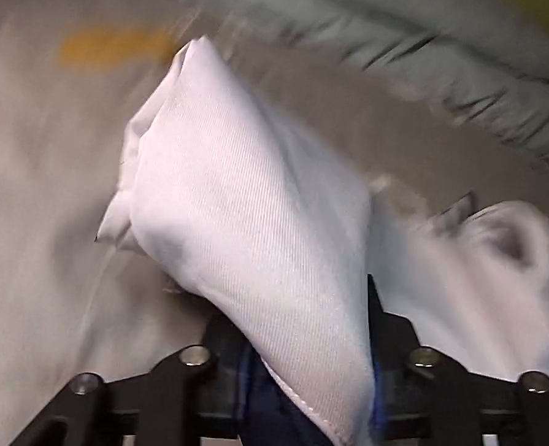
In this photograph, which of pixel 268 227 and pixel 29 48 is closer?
pixel 268 227

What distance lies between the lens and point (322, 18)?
1.555 feet

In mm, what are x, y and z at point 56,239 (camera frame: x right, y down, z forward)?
(-106, 10, 161)

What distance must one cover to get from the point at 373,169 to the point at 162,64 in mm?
231

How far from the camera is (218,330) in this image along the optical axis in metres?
0.097

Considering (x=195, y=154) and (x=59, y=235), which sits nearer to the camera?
(x=195, y=154)

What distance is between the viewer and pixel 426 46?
1.697ft

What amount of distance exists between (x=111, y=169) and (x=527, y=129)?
2.170ft

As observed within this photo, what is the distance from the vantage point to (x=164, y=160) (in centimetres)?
10.4

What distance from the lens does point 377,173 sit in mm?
362

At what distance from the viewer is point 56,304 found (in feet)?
0.461

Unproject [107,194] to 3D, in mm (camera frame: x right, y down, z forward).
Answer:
(-93, -14, 195)

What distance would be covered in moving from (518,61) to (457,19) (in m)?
0.169

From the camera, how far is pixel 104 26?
347 mm

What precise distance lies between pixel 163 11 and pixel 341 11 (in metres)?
0.254

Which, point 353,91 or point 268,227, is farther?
point 353,91

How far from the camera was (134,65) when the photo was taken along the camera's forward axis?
30.6 centimetres
